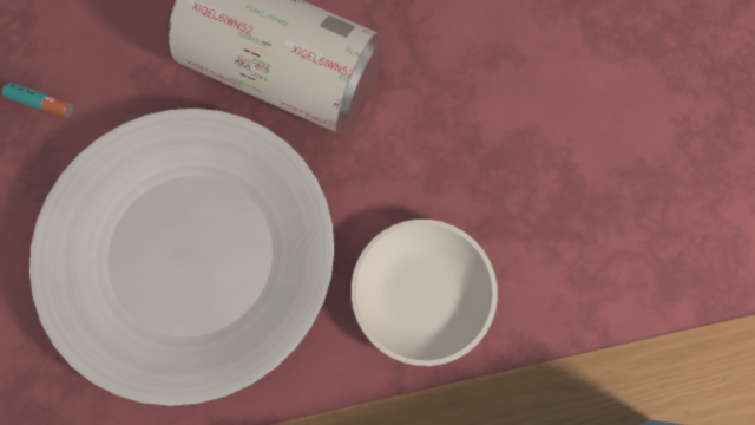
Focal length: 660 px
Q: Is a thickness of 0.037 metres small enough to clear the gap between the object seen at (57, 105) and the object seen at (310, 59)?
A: yes
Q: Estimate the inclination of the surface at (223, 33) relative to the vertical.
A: 59°
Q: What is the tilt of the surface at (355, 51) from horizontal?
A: 7°
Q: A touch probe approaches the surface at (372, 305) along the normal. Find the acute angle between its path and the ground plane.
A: 49°
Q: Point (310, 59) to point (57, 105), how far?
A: 0.176 metres
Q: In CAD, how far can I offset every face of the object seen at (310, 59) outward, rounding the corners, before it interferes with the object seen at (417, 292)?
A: 0.067 metres
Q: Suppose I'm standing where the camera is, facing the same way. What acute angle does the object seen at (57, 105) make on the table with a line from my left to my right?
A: 19°
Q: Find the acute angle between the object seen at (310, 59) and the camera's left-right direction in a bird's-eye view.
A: 24°
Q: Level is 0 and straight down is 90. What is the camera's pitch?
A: 76°
